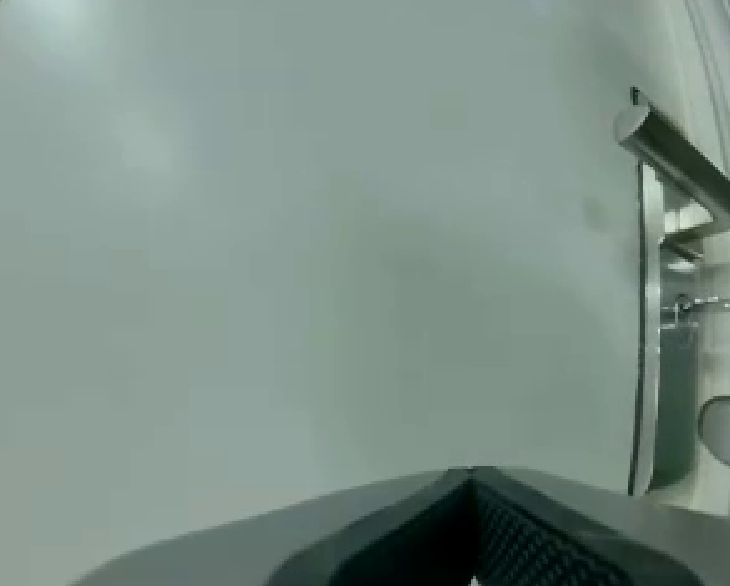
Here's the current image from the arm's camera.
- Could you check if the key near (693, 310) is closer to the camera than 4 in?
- no
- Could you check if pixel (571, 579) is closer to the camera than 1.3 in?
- no
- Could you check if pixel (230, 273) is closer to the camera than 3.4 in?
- no
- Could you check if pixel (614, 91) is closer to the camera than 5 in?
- no
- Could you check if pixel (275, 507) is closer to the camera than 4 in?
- no
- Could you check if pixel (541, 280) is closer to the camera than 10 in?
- yes
